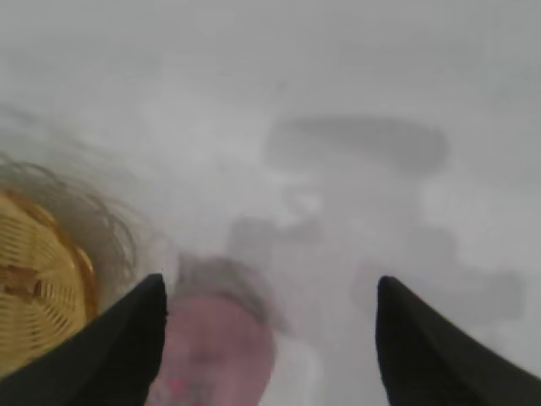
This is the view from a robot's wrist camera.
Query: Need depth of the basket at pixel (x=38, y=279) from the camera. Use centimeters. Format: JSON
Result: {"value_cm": 22.4}
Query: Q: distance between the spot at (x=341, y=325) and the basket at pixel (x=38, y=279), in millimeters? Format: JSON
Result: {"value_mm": 155}
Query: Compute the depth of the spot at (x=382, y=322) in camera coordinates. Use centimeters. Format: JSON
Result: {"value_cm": 11.4}
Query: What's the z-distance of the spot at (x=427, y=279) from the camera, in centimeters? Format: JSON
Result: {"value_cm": 20.0}
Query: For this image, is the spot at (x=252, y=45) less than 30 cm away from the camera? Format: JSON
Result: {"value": true}
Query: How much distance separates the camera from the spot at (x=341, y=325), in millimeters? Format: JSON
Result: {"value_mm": 207}
